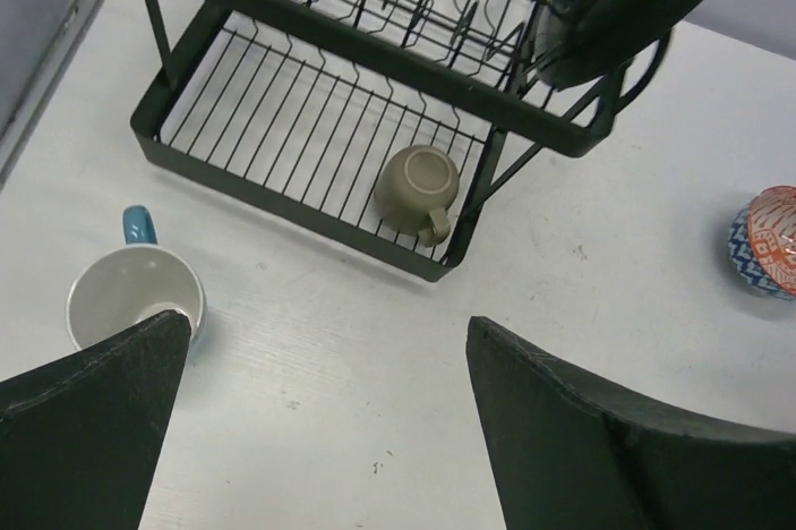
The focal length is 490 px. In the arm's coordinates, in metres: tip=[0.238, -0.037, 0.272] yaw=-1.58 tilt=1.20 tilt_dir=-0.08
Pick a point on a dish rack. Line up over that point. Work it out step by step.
Dish rack: at (313, 80)
Spot straight below the gripper: (280, 387)
Offset right in the picture ≈ 0.017 m
Offset up in the picture ≈ 0.288 m
Picture right, in the arm's axes = (cos(yaw), sin(yaw)) = (cos(-1.58), sin(-1.58)) = (-0.009, -1.000)
Picture up, in the arm's axes = (-sin(yaw), cos(yaw)) = (1.000, -0.009)
Move = offset right * picture right + offset up * picture up = 0.017 * (-0.009, -1.000) + 0.288 * (1.000, -0.009) = (0.288, -0.020) m
New position = tip + move = (0.238, -0.037) + (0.288, -0.020) = (0.526, -0.057) m
Distance to move = sqrt(0.288^2 + (-0.020)^2) = 0.289 m
Lined up before moving (within 0.02 m)? 0.289 >= 0.02, so no
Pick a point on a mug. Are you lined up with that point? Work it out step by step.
Mug: at (138, 282)
Spot straight below the gripper: (280, 387)
Offset right in the picture ≈ -0.105 m
Offset up in the picture ≈ 0.064 m
Picture right, in the arm's axes = (cos(yaw), sin(yaw)) = (cos(-1.58), sin(-1.58)) = (-0.009, -1.000)
Picture up, in the arm's axes = (-sin(yaw), cos(yaw)) = (1.000, -0.009)
Move = offset right * picture right + offset up * picture up = -0.105 * (-0.009, -1.000) + 0.064 * (1.000, -0.009) = (0.065, 0.104) m
New position = tip + move = (0.238, -0.037) + (0.065, 0.104) = (0.303, 0.067) m
Distance to move = sqrt(0.065^2 + 0.104^2) = 0.123 m
Lined up (within 0.02 m)? 0.123 >= 0.02, so no
